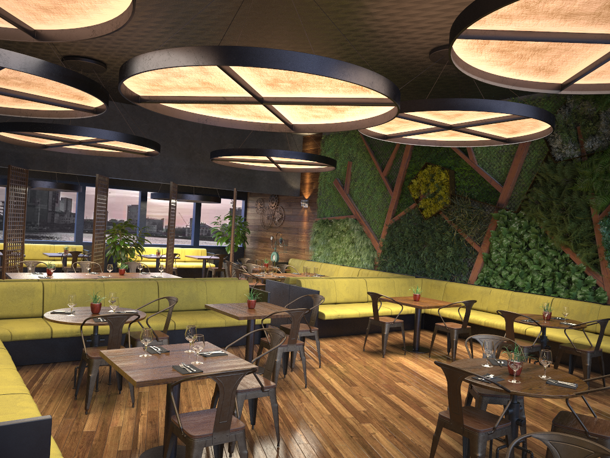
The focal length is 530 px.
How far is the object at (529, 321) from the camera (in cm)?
691.5
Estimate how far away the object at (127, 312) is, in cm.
576.1
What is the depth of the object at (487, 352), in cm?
435.9
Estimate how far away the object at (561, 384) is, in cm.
393.7
